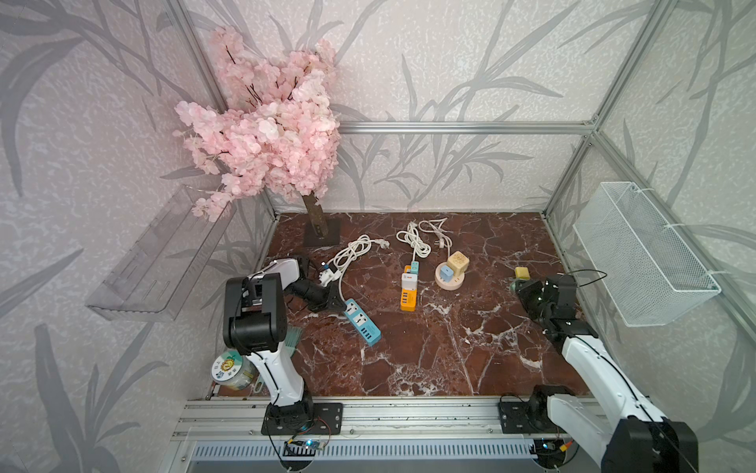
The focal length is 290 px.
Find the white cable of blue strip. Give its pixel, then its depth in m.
(360, 246), 1.093 m
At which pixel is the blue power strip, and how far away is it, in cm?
(371, 333), 86.9 cm
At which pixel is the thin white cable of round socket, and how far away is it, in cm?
(436, 226), 116.7 cm
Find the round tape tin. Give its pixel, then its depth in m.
(233, 370), 0.751 m
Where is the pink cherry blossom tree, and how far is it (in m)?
(275, 136), 0.591 m
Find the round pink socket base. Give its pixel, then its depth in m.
(456, 281), 0.991 m
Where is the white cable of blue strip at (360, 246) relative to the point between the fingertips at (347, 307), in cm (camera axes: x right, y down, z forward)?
1.9, -18.6, 18.1
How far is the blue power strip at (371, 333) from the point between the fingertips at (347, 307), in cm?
11.5
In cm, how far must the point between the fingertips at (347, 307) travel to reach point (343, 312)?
2.7
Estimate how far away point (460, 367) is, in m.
0.836
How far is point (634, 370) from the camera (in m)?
0.837
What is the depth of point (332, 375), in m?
0.825
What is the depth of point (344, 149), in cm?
104.7
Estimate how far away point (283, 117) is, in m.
0.679
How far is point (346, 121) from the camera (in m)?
0.961
